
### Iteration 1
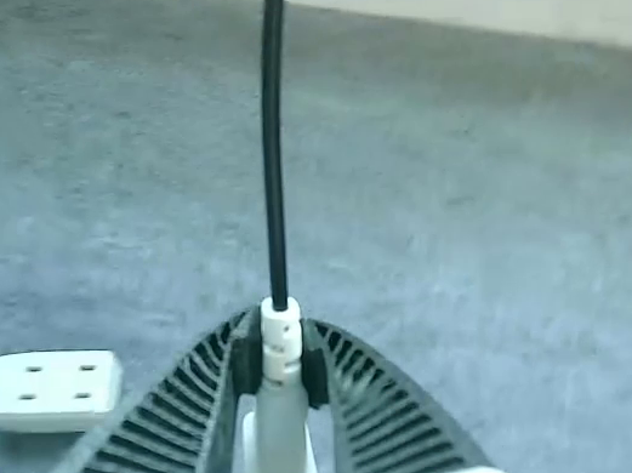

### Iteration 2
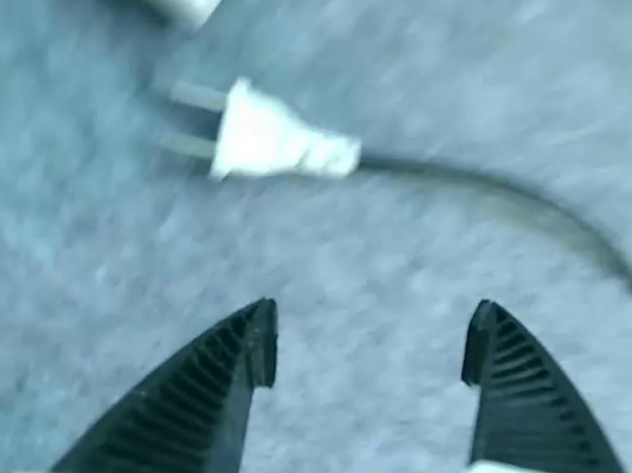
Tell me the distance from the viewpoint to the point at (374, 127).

157 millimeters

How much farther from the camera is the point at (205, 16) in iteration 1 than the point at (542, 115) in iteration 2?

215 millimeters

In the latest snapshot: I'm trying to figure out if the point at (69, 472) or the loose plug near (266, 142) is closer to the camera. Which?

The point at (69, 472)

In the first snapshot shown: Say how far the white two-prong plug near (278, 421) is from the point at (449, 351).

160 millimeters

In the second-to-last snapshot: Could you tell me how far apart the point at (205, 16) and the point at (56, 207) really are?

183 millimeters

